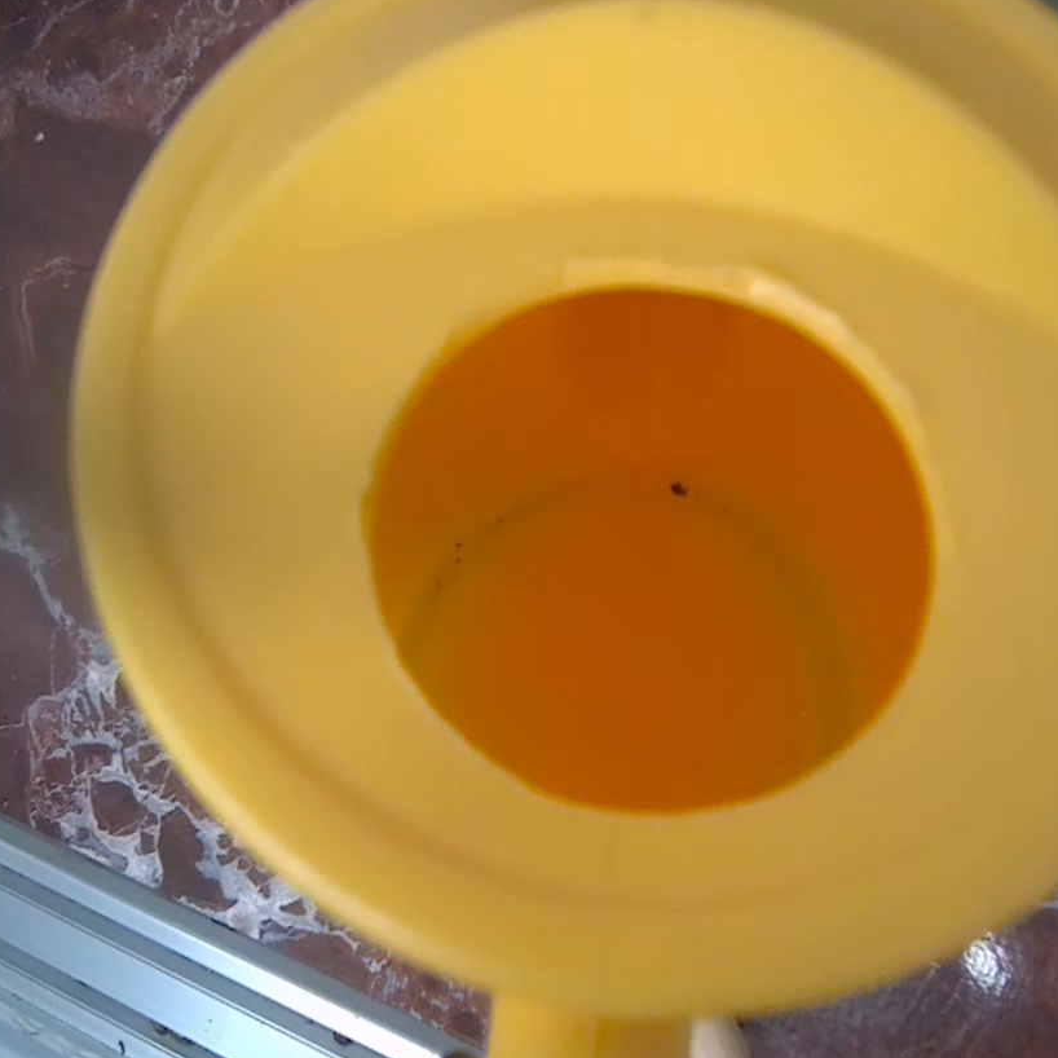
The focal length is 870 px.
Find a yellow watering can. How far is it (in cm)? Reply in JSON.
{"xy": [644, 290], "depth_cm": 7.1}
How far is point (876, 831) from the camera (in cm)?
5.8
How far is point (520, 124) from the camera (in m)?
0.072
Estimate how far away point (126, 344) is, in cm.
7.0
